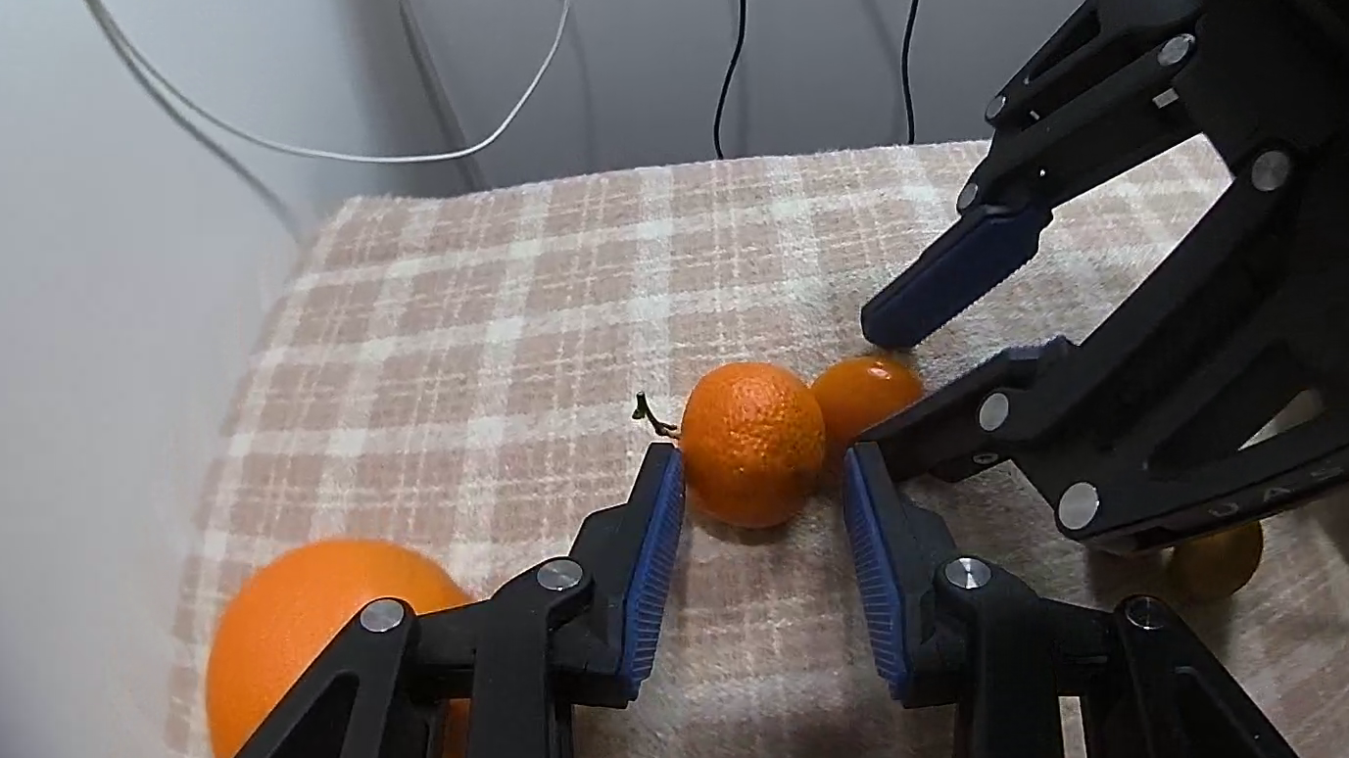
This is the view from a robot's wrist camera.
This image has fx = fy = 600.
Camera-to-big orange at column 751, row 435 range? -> Around 119 millimetres.
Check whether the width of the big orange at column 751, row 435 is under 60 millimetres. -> Yes.
